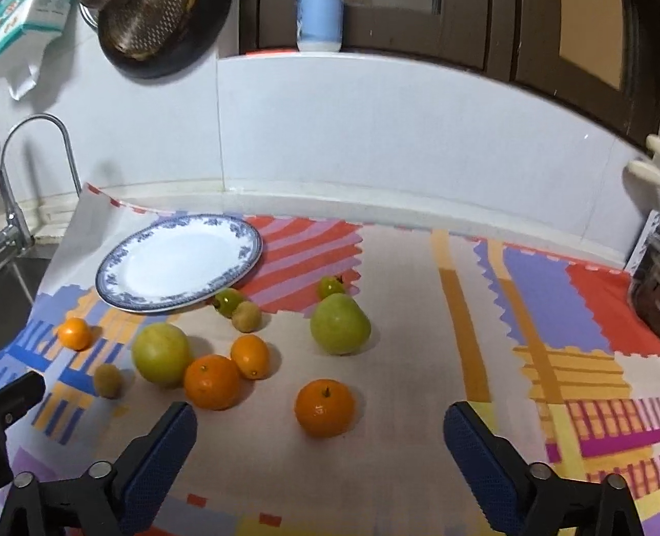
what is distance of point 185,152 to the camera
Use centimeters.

About 42.6 cm

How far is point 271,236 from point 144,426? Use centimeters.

About 29.2 cm

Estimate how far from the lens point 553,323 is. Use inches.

About 12.3 in

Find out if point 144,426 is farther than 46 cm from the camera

No

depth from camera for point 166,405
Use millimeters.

About 204 mm

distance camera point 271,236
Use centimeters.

About 42.3 cm

